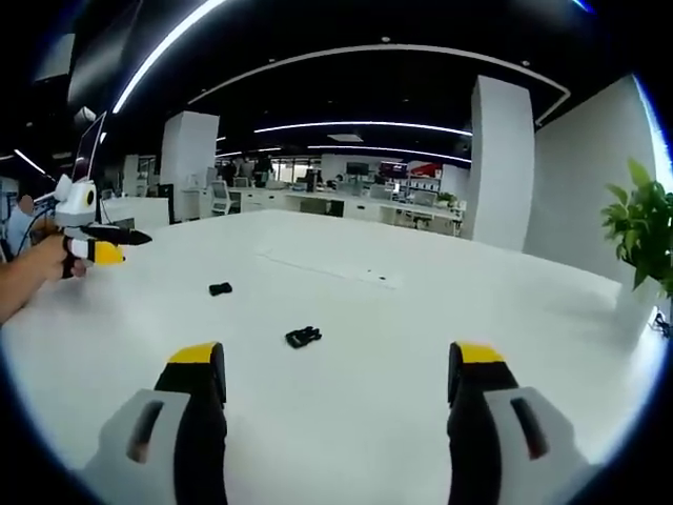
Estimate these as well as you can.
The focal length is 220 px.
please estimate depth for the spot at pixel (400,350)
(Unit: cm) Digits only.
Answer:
18.9
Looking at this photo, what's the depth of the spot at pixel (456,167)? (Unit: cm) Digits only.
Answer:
443.8
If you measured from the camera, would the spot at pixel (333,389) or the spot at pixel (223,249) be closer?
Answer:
spot at pixel (333,389)
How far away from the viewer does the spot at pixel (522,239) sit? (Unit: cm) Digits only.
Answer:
176.6
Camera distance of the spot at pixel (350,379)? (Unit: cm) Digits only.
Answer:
15.4
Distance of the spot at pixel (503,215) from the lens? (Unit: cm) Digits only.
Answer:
184.0
